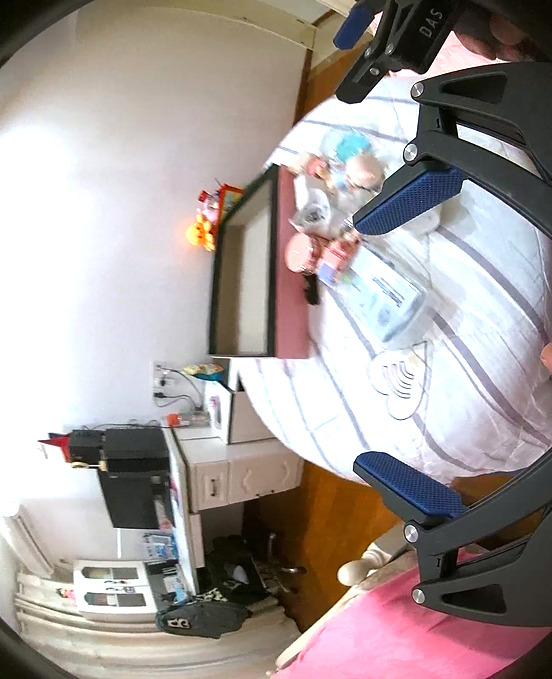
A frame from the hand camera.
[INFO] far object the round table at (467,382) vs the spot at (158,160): The spot at (158,160).
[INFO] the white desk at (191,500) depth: 42.1 in.
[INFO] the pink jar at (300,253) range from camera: 10.6 in.
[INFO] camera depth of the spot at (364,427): 9.3 in.
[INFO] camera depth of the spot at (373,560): 16.9 in.
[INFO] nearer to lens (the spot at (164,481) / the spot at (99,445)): The spot at (99,445).
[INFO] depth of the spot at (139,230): 49.1 in.
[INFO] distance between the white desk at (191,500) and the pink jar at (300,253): 49.6 in.
